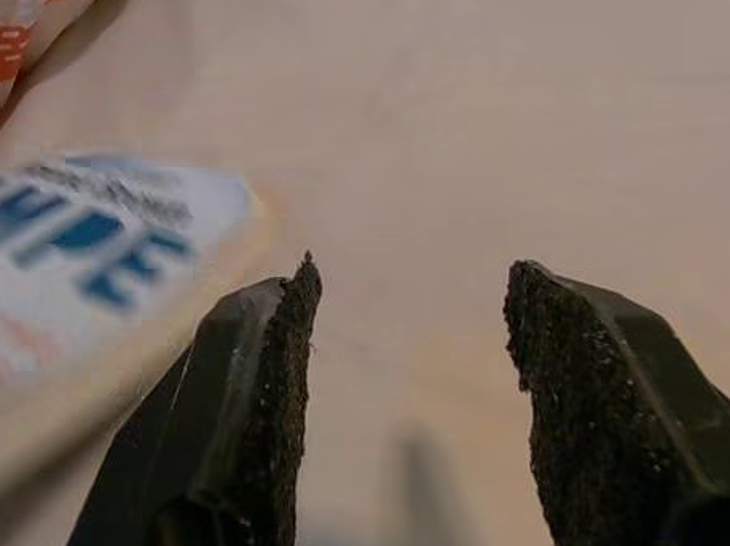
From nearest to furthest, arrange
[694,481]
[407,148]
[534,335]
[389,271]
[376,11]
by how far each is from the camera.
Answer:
[694,481], [534,335], [389,271], [407,148], [376,11]

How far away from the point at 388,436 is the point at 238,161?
151mm

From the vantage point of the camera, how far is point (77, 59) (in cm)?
37.4

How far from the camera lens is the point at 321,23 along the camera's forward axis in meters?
0.36

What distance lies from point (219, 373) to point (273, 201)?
0.20 metres

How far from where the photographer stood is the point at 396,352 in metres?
0.21

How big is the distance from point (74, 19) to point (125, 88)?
2.98 inches

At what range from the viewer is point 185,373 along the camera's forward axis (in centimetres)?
7.3

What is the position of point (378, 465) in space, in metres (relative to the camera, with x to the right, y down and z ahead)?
(0.004, 0.056, 0.191)

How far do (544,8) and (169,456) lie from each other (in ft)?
1.09

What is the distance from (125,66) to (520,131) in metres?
0.23

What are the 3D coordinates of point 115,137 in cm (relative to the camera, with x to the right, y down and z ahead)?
(-12.5, -6.8, 31.8)

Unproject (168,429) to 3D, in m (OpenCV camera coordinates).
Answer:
(-0.020, 0.016, 0.067)

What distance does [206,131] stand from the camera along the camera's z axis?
0.31 metres

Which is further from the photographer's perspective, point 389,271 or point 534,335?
point 389,271

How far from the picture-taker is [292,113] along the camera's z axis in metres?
0.31

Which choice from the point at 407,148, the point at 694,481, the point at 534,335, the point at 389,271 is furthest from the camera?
the point at 407,148

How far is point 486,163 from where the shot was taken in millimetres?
265

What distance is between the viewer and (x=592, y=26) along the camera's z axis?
0.32 meters

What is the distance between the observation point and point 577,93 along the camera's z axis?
0.931 feet

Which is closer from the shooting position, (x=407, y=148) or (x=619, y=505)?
(x=619, y=505)

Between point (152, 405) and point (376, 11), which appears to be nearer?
point (152, 405)

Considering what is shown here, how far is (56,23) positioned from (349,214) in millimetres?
228
